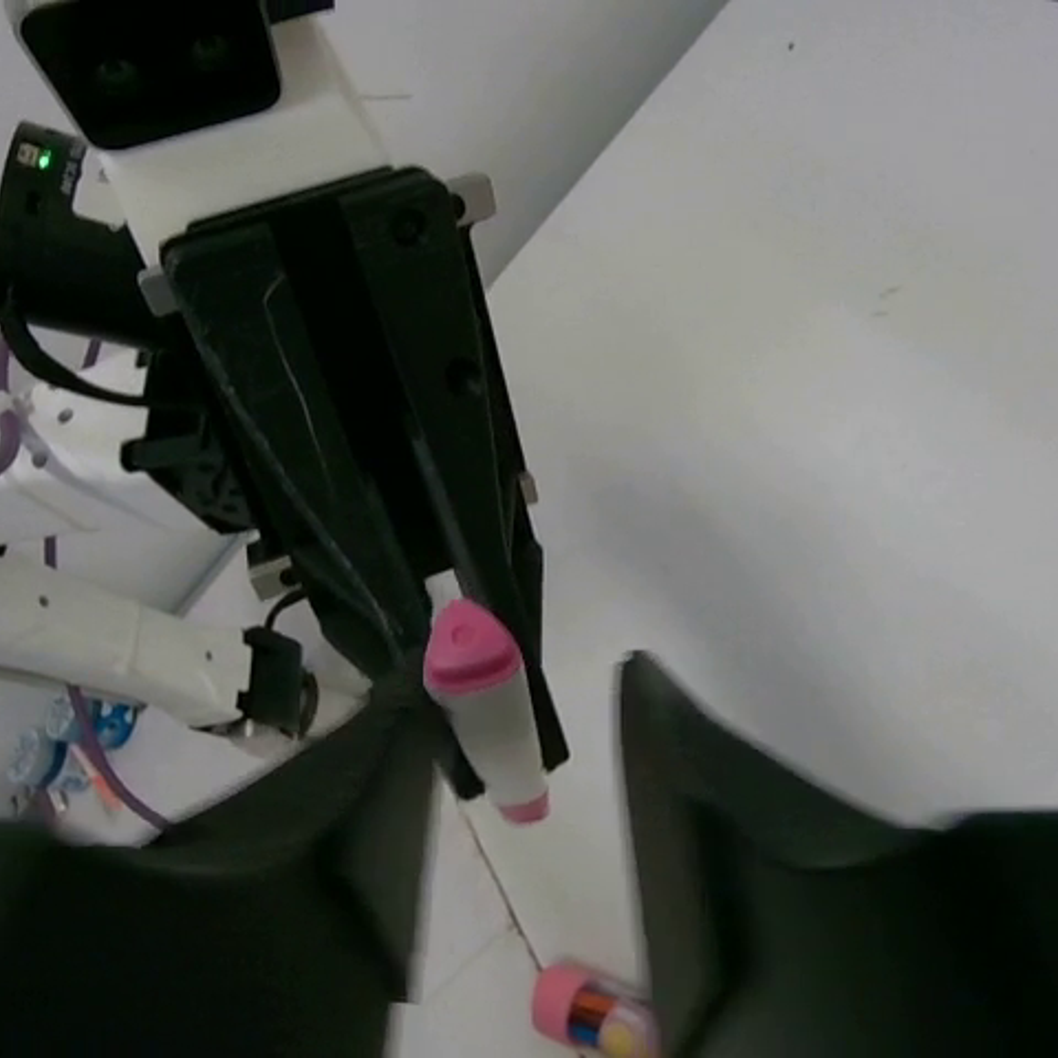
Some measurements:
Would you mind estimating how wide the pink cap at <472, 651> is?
1.2 cm

